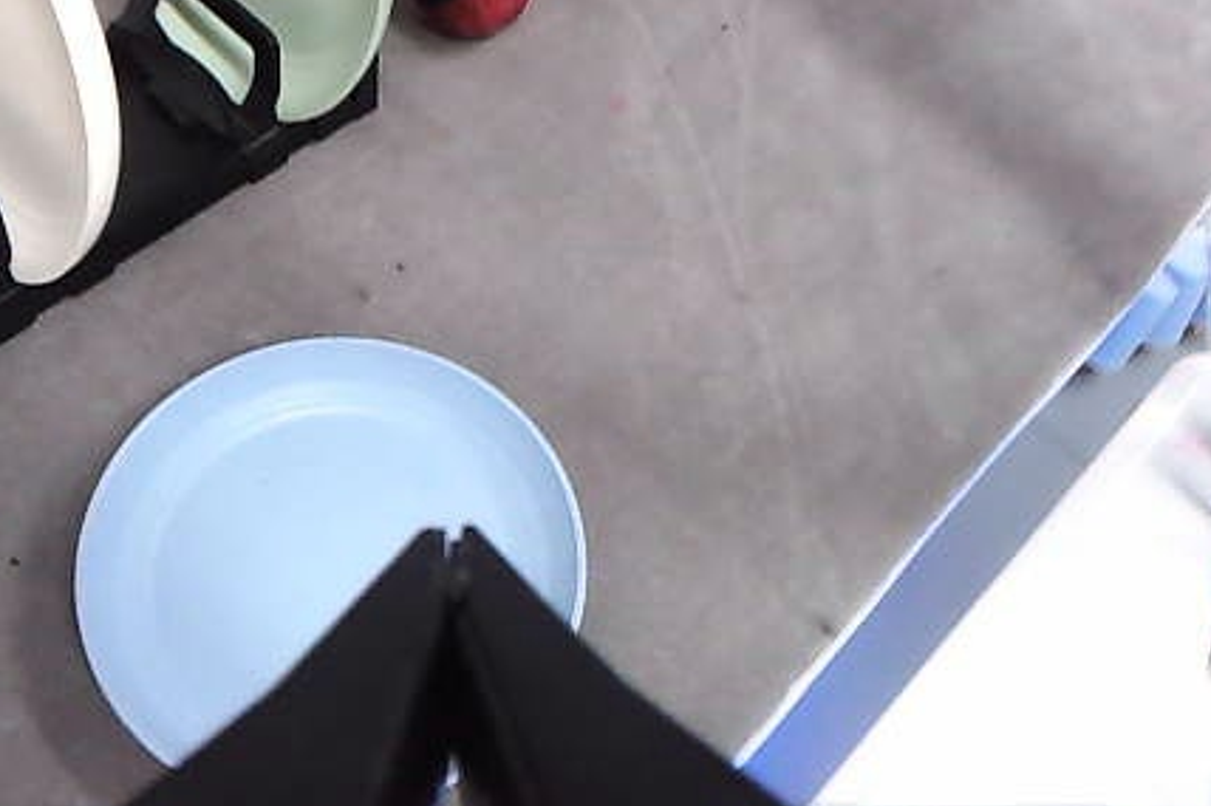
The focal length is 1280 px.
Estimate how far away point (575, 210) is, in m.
0.64
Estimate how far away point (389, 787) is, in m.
0.09
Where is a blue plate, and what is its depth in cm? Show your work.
Location: (326, 552)
Endpoints: (75, 604), (546, 443)
Span in pixels = √((546 − 75)² + (604 − 443)²) = 498 px
Actual span ≈ 20.1 cm
Depth = focal length × actual span ÷ span in pixels = 1280 × 20.1 ÷ 498 = 51.7 cm
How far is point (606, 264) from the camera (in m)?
0.62
